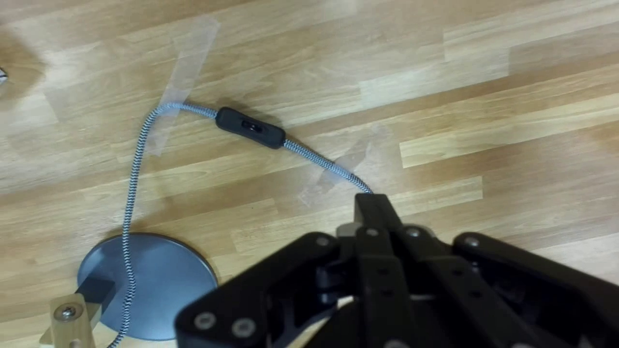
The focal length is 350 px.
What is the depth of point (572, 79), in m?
0.310
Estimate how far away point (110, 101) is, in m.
0.295
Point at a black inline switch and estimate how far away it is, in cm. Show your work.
Pixel: (235, 122)
Edge pixels: (217, 115), (283, 141)
Span in pixels = √((283 − 217)² + (141 − 115)²) = 71 px
True span ≈ 5.9 cm
Depth = focal length × true span ÷ span in pixels = 350 × 5.9 ÷ 71 = 29.1 cm
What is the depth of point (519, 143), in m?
0.334
